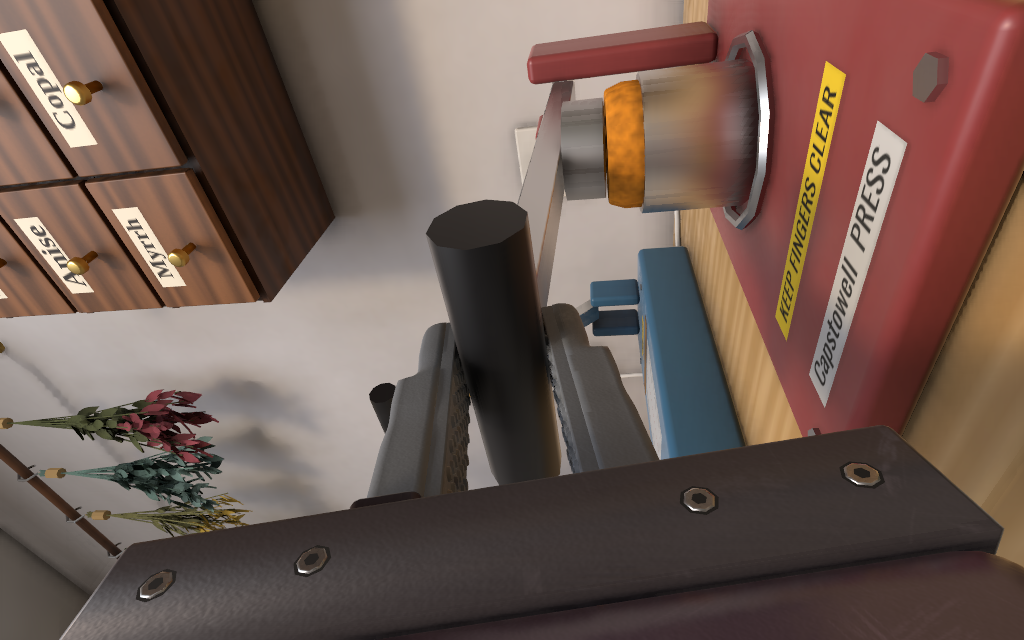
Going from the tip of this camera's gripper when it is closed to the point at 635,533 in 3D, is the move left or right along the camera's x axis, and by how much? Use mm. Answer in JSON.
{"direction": "right", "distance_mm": 17}

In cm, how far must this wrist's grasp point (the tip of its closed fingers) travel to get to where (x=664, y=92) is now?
14.2

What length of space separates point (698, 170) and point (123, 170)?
0.463 meters

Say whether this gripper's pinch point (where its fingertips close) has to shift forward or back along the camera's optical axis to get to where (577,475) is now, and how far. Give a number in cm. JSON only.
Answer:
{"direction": "back", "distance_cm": 8.8}

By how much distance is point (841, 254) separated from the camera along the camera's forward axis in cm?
16.0

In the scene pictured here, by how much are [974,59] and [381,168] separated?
0.594 m

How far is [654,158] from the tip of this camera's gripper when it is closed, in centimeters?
12.3

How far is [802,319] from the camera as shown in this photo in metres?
0.195

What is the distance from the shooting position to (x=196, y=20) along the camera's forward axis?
45.4 cm

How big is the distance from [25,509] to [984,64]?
176.7 cm

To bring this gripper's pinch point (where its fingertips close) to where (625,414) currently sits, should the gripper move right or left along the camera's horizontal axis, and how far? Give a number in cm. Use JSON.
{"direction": "right", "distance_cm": 2.5}

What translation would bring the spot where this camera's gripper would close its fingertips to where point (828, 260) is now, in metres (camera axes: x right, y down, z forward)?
(0.103, -0.026, 0.006)

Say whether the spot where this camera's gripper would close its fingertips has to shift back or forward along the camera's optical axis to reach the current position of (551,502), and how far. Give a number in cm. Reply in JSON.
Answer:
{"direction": "back", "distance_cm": 9.2}

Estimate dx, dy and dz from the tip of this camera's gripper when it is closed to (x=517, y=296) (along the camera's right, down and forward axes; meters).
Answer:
(0.004, -0.012, -0.039)

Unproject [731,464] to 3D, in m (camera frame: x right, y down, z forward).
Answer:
(0.030, 0.020, 0.073)

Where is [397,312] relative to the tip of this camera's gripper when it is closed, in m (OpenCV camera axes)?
(-0.162, -0.017, 0.601)

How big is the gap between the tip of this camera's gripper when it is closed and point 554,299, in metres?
0.562

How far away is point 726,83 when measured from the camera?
8.93 inches

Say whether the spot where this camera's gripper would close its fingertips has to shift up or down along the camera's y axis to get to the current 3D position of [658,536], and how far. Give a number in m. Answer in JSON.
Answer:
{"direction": "down", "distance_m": 0.019}

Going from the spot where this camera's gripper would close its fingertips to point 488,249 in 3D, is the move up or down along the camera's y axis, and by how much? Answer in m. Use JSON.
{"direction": "up", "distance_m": 0.022}
